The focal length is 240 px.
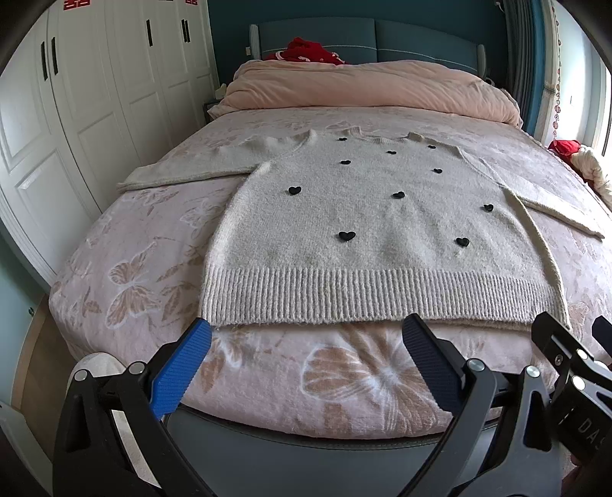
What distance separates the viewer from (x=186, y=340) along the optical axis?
8.1 centimetres

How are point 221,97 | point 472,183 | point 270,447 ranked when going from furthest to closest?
1. point 221,97
2. point 472,183
3. point 270,447

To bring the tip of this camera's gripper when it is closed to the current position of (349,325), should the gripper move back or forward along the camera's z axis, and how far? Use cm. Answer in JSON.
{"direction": "forward", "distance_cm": 7.2}

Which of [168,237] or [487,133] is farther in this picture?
[487,133]

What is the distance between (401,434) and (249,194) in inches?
14.19

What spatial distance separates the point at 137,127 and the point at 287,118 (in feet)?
3.254

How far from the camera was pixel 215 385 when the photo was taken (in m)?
0.172

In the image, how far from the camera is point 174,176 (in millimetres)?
453

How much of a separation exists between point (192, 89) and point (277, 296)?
1962mm

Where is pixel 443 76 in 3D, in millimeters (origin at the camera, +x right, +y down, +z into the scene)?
(820, -1018, 931)

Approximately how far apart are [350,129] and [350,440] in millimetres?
622

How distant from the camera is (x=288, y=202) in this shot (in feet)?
1.093

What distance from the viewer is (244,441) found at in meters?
0.150

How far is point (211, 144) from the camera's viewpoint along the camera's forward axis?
59.5cm

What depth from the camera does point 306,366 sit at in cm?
18.1

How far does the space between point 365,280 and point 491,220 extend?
0.814ft

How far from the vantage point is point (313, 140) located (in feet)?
1.660

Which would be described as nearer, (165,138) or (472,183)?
(472,183)

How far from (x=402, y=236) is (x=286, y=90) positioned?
2.946ft

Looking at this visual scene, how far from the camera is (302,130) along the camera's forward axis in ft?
2.019

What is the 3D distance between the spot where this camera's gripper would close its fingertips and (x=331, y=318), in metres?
0.077

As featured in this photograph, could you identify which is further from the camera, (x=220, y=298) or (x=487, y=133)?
(x=487, y=133)

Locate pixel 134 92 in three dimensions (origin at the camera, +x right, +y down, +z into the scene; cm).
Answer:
(-99.3, -90.0, 85.4)

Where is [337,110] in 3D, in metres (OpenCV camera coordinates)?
(0.125, -0.534, 0.796)

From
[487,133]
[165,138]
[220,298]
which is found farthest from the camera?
[165,138]

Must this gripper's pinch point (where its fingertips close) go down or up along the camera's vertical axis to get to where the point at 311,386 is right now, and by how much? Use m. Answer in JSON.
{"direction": "down", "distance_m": 0.079}

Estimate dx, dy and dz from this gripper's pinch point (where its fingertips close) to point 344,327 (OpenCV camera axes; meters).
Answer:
(0.035, 0.037, 0.071)
